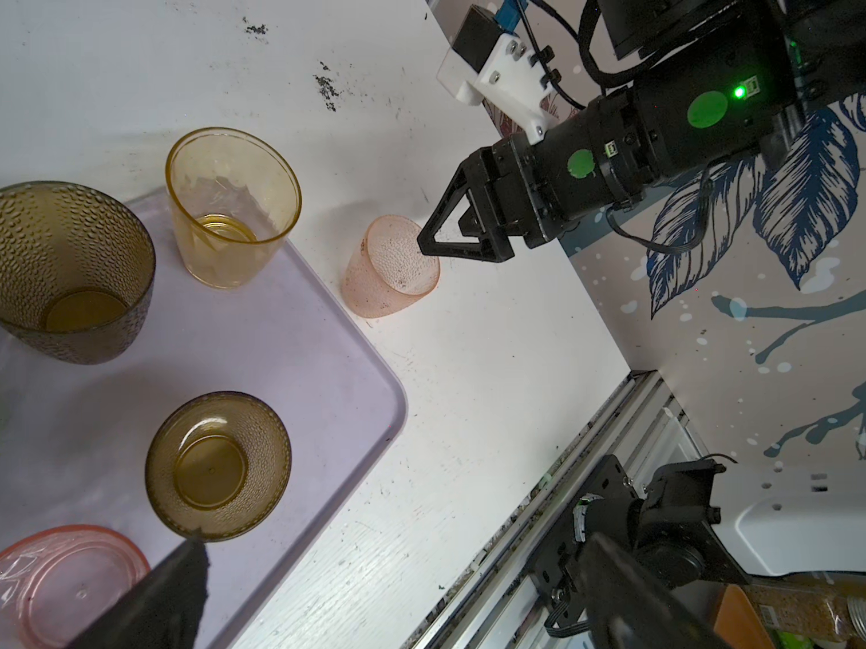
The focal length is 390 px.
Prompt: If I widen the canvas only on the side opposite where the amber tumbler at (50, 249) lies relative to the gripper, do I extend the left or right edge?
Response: right

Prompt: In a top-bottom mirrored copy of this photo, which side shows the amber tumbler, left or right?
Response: left

